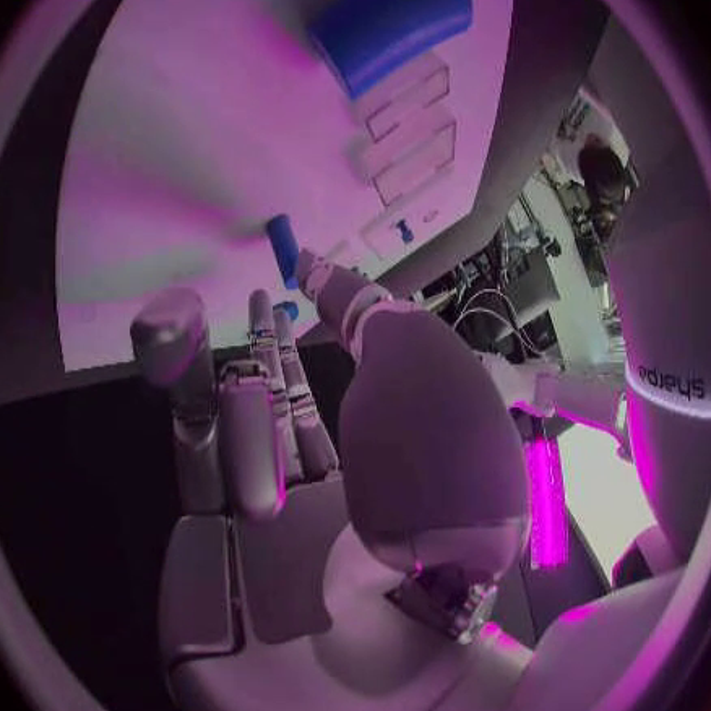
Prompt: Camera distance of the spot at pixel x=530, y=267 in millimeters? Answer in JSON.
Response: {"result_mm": 1329}

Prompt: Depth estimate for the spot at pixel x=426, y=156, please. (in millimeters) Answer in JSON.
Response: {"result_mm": 128}

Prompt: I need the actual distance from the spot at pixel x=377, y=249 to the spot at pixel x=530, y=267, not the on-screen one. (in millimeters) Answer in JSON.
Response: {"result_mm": 1750}

